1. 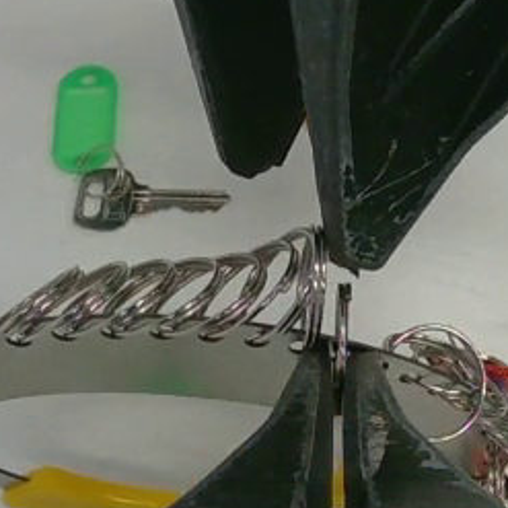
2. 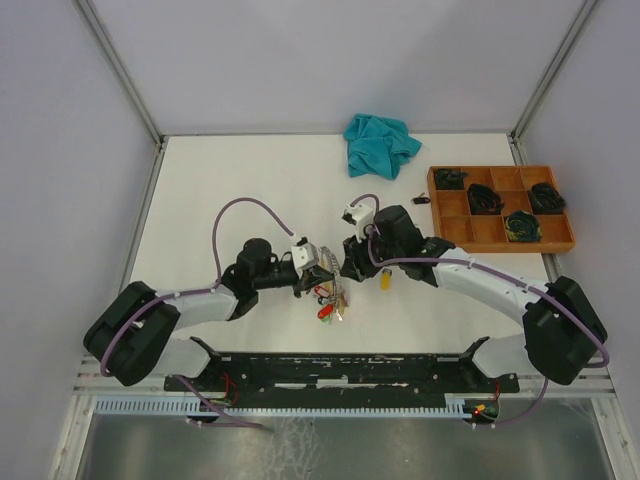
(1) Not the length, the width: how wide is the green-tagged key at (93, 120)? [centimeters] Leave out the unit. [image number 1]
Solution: 2.3
